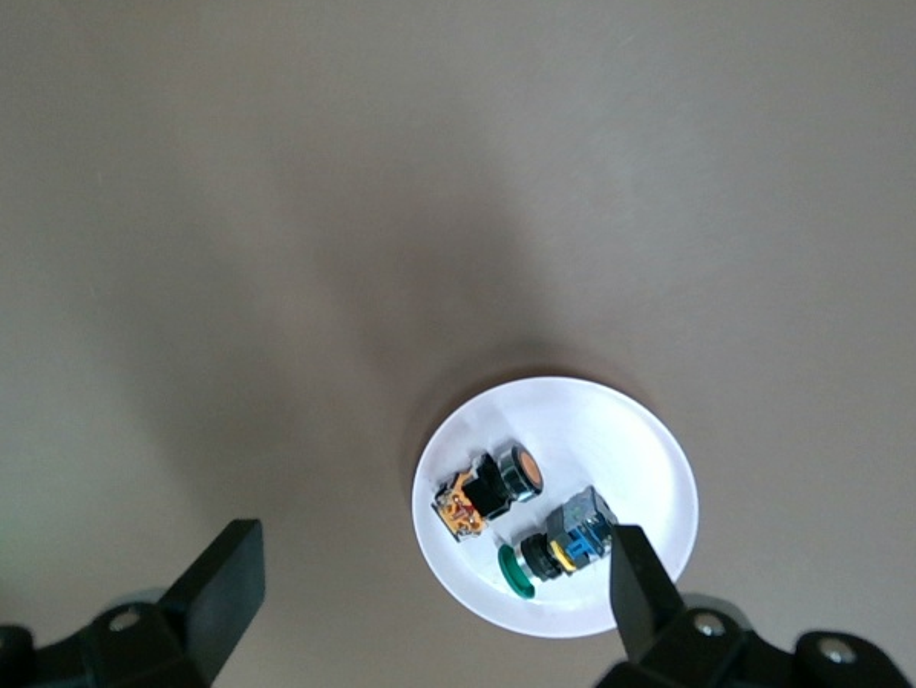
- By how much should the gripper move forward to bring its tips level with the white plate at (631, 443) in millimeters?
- Roughly 213 millimeters.
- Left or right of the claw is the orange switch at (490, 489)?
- Right.
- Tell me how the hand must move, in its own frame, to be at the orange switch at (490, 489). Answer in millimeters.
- 18 millimeters to the right; 68 millimeters down; 200 millimeters forward.
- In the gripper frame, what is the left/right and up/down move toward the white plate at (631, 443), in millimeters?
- 109 millimeters to the right; 43 millimeters down.
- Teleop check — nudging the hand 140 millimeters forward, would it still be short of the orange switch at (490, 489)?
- Yes.
